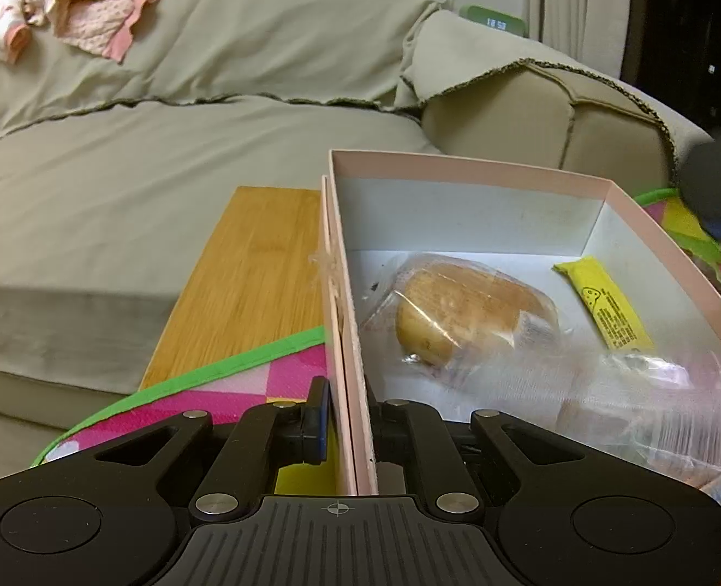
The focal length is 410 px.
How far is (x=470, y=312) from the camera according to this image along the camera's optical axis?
162 mm

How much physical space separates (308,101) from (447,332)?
30.26 inches

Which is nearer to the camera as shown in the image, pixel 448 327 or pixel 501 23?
pixel 448 327

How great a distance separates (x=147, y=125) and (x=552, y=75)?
0.636 meters

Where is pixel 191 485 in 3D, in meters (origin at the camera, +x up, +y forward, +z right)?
(-0.040, 0.072, -0.034)

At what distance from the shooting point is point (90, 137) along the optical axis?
1.836 ft

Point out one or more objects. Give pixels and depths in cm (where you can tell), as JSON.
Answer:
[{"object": "pink box", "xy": [466, 166], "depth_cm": 21.3}, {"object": "grey covered sofa", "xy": [117, 172], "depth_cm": 47.0}, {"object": "clear cracker packet", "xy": [663, 401]}, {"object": "wooden board", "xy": [254, 276], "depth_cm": 24.1}, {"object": "yellow snack bar", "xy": [608, 311], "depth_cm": 20.7}, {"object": "wrapped bread bun", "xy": [466, 317], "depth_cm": 16.1}]

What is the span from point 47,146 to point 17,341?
38.2cm

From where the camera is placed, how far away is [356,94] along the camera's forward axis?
795mm

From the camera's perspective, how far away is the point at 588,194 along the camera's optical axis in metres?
0.226

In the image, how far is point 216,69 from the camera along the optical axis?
741mm

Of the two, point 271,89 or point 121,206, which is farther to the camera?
point 271,89

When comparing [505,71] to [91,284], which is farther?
[505,71]

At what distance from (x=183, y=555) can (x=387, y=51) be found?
89.7 centimetres

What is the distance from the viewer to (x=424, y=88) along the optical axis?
24.11 inches

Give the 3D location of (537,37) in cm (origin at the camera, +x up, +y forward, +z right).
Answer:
(55.8, 71.3, 40.2)

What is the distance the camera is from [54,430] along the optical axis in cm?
51.4

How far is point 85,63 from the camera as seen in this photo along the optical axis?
66.9 cm
